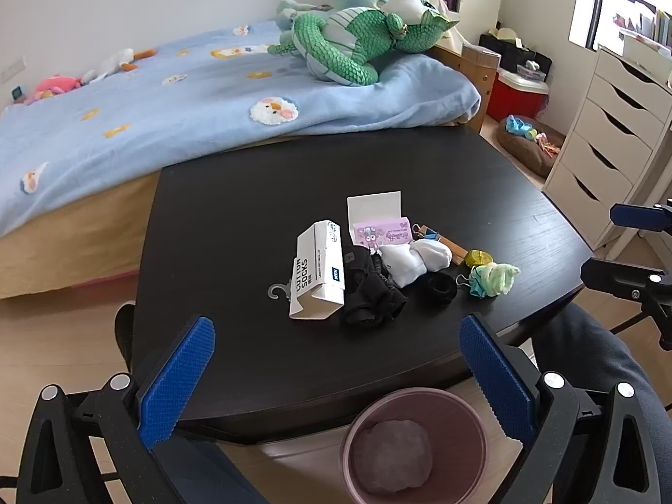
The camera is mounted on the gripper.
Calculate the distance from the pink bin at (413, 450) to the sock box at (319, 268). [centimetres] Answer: My estimate is 46.0 cm.
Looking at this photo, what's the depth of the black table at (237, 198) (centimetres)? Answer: The black table at (237, 198) sits about 37.4 cm away.
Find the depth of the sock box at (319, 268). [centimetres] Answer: The depth is 23.1 cm.
